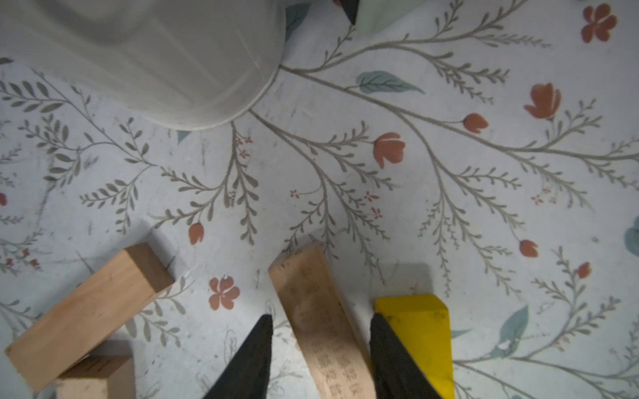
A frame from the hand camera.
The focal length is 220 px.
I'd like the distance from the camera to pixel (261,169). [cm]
10.8 cm.

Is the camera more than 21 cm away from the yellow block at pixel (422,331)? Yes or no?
No.

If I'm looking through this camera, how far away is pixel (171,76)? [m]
0.067 m.

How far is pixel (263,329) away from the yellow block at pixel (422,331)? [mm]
66 mm.

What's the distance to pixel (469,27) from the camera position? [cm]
10.2 cm.

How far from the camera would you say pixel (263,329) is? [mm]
85 mm.

